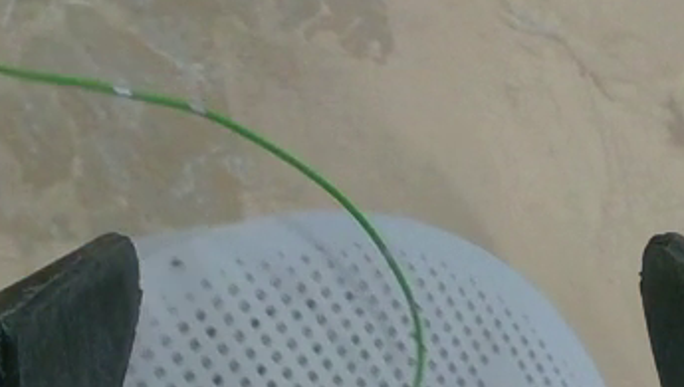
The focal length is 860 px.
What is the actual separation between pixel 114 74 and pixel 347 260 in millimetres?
95

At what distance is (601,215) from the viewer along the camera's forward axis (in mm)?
342

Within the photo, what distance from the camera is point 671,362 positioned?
13.4cm

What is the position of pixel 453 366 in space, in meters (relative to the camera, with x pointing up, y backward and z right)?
(-0.044, -0.220, 0.029)

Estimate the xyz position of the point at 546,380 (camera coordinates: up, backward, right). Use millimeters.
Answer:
(-51, -234, 56)

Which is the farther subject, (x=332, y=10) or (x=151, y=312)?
(x=332, y=10)

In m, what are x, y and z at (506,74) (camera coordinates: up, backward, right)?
(0.045, -0.323, 0.063)

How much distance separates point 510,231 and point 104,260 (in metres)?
0.208

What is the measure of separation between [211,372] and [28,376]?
3.32 inches

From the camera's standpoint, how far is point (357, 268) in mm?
209

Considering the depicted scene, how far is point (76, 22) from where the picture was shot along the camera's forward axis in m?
0.248

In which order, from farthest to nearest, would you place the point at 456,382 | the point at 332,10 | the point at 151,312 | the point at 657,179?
the point at 657,179, the point at 332,10, the point at 456,382, the point at 151,312

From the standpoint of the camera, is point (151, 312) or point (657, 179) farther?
point (657, 179)

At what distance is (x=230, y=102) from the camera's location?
0.882 ft

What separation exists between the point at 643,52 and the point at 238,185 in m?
0.196

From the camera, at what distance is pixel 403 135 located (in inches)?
11.75

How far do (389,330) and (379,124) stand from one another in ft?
0.329

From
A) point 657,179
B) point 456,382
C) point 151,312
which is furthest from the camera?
point 657,179

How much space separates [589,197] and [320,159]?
121mm

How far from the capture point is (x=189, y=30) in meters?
0.264

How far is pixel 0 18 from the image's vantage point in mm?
239

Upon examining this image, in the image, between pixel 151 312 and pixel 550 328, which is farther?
pixel 550 328

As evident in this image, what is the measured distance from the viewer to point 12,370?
0.104 m
